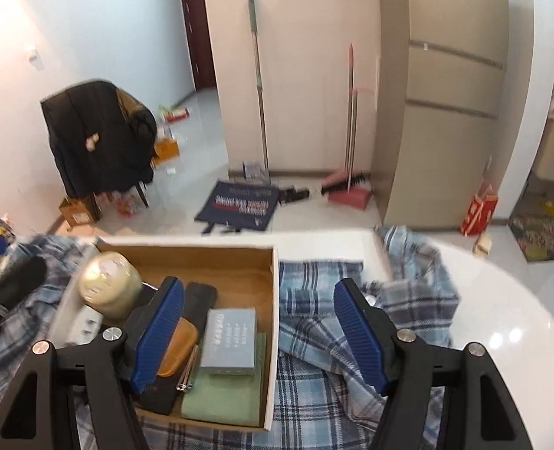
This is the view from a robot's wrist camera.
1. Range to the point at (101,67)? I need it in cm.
Approx. 171.8 cm
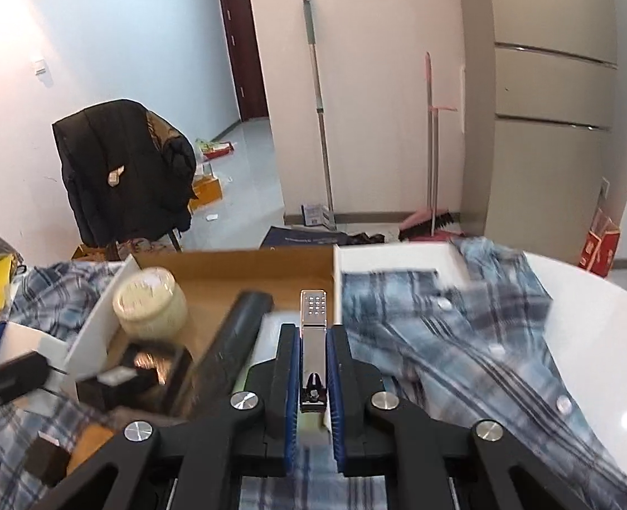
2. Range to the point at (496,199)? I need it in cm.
Approx. 114.7 cm
